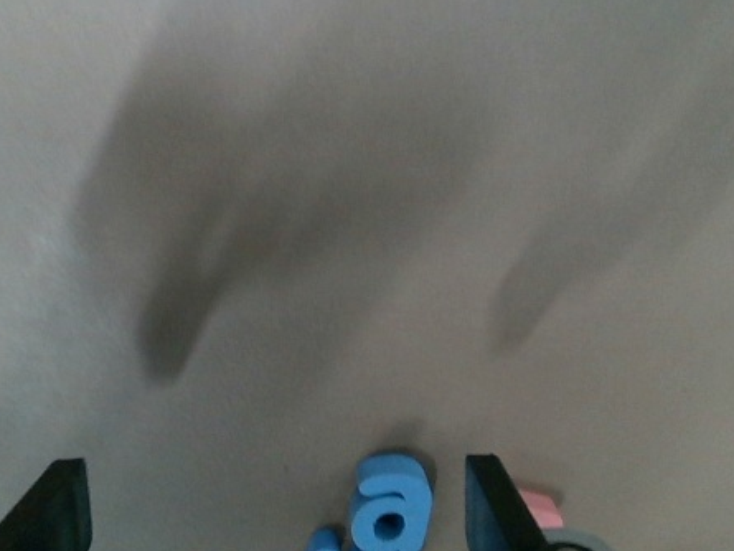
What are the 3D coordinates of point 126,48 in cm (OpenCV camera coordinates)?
(-5.4, -5.1, 13.7)

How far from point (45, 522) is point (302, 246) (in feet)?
0.273

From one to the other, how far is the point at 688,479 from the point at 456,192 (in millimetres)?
134

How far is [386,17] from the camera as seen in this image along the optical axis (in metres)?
0.143

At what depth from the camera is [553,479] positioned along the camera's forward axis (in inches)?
8.38

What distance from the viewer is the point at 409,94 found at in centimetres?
15.1

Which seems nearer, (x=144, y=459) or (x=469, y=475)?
(x=469, y=475)

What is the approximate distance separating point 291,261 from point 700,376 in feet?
0.430

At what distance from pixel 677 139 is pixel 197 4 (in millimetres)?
124

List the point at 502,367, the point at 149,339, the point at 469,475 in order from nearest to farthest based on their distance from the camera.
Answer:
the point at 469,475, the point at 149,339, the point at 502,367

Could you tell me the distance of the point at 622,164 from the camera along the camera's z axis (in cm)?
16.8

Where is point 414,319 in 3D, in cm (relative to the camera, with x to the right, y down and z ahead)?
(1.3, 1.2, 17.9)

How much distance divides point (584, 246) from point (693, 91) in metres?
0.047

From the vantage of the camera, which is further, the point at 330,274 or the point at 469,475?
the point at 330,274

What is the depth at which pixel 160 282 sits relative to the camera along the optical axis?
0.532 ft

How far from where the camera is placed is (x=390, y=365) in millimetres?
184

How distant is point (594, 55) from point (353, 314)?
8.9 cm

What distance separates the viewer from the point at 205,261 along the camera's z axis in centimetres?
16.2

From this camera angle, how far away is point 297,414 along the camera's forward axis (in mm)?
187

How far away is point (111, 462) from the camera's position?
18.4 centimetres

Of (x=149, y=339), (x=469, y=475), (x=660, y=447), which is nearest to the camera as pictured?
(x=469, y=475)

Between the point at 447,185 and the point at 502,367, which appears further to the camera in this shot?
the point at 502,367

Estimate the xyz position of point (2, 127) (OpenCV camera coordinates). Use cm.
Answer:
(-8.4, -3.4, 14.0)
